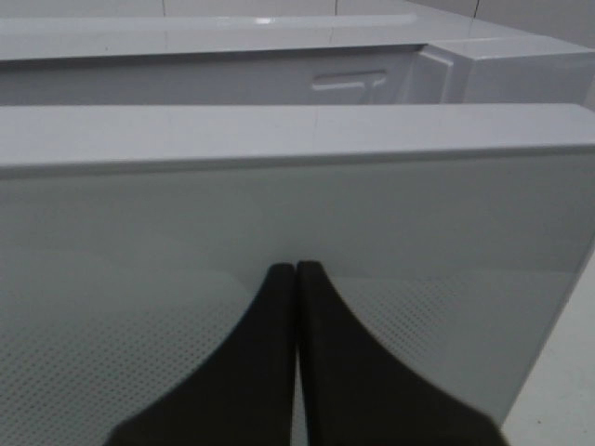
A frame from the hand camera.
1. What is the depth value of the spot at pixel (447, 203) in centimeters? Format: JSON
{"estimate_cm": 12.6}
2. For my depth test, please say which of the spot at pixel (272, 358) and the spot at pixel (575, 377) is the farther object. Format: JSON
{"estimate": "spot at pixel (575, 377)"}
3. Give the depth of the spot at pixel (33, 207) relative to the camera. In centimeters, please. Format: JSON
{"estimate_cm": 9.8}
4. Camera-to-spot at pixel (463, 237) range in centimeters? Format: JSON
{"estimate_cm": 13.3}
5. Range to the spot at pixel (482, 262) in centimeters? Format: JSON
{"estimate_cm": 14.0}
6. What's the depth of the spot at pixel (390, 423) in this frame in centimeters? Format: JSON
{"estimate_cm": 5.6}
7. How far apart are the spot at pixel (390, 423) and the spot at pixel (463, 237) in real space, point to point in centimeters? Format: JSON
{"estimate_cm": 8.7}
